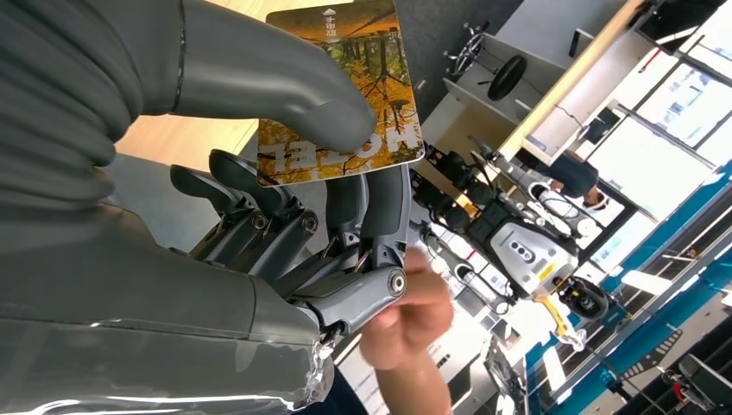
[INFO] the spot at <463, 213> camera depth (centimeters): 167.8
